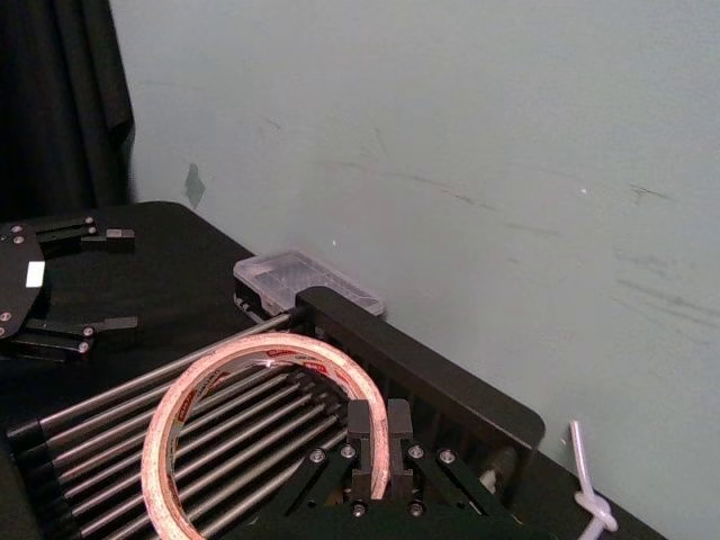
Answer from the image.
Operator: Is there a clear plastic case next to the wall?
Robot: Yes, a clear plastic case sits against the wall.
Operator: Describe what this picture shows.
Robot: A black gripper holds the edge of a roll of tape over a rack of metal rods on a black surface, with a pale wall behind and another gripper at the left.
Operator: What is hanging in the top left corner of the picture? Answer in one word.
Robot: Curtain
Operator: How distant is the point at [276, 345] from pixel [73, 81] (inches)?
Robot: About 33.6 inches.
